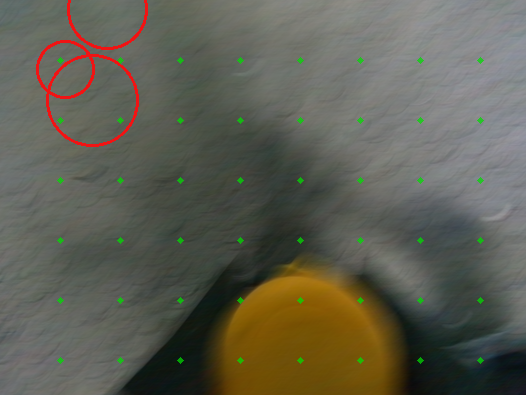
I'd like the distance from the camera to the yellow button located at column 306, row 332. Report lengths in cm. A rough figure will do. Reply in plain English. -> About 7 cm from the camera.
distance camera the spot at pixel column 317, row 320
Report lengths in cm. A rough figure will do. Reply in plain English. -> I'd say 7 cm.
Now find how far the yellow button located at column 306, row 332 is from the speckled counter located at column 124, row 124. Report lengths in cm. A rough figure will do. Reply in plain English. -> About 13 cm apart.
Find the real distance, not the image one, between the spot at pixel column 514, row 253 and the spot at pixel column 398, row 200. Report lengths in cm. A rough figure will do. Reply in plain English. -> approx 5 cm
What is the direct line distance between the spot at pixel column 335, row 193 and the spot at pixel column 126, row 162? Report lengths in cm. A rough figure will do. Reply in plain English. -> 9 cm or so.
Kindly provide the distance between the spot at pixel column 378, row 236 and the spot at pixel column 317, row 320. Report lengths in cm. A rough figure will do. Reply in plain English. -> 8 cm
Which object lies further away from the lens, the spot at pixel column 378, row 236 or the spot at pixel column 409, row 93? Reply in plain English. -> The spot at pixel column 409, row 93 is farther.
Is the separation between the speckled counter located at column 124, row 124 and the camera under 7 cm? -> no
